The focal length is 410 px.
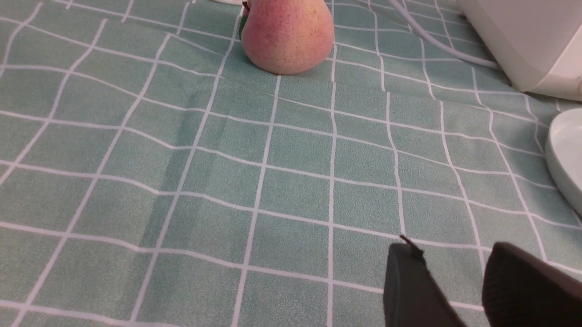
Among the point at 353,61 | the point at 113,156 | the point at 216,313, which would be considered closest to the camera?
the point at 216,313

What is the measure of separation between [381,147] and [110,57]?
21.1 cm

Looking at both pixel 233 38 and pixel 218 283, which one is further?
pixel 233 38

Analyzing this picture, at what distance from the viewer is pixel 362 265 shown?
23.3 centimetres

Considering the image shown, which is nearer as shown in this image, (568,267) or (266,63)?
(568,267)

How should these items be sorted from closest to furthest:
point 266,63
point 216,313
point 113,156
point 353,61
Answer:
point 216,313 < point 113,156 < point 266,63 < point 353,61

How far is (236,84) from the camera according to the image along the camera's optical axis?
0.318 meters

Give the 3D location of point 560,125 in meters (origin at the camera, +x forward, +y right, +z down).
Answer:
(0.375, 0.243, -0.039)

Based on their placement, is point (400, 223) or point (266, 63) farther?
point (266, 63)

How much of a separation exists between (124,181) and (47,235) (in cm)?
4.7

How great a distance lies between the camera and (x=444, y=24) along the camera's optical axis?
1.585 feet

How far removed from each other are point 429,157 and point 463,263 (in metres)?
0.095

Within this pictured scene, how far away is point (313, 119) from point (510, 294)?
0.224 meters

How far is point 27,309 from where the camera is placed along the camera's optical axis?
0.170 meters

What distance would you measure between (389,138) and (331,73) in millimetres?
86

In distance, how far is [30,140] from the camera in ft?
0.756

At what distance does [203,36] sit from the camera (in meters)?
0.356

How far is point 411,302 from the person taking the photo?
83mm

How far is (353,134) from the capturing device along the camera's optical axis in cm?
31.4

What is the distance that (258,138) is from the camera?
28.3 cm

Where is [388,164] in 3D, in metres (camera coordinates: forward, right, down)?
(0.300, 0.069, -0.003)

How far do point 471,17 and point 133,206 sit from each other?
43.1 cm

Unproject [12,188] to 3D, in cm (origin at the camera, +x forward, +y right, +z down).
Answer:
(20.7, -14.1, 1.0)
